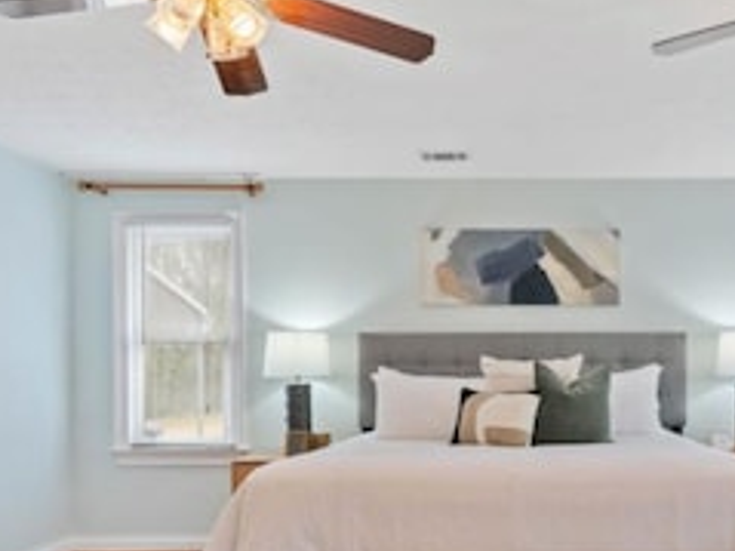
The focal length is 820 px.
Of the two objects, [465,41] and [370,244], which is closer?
[465,41]

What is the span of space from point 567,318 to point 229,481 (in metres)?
2.36

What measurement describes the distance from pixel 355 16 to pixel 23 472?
3.64 meters

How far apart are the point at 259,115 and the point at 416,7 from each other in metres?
1.46

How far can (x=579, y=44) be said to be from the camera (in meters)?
3.13

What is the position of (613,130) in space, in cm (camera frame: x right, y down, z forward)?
(128, -73, 414)

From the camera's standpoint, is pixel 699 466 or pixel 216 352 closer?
pixel 699 466

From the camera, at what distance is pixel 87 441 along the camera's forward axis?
5.50m

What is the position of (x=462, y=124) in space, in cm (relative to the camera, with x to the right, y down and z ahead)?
(51, -73, 418)

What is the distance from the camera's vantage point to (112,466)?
5.45 metres

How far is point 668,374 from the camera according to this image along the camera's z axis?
4.84m

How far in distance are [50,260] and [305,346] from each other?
163 centimetres

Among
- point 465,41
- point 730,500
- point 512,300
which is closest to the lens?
point 730,500

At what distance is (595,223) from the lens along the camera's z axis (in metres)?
5.13

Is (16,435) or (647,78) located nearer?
(647,78)

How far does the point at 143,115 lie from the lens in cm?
433

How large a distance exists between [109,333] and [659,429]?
3.50 metres

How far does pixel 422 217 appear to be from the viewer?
5.33 m

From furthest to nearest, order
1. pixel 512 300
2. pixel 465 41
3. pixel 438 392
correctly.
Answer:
1. pixel 512 300
2. pixel 438 392
3. pixel 465 41

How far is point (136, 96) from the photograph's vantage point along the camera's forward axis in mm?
4060

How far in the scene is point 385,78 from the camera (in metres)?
3.63

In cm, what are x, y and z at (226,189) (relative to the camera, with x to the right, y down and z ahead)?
(-82, -50, 553)

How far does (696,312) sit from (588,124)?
1.64 metres
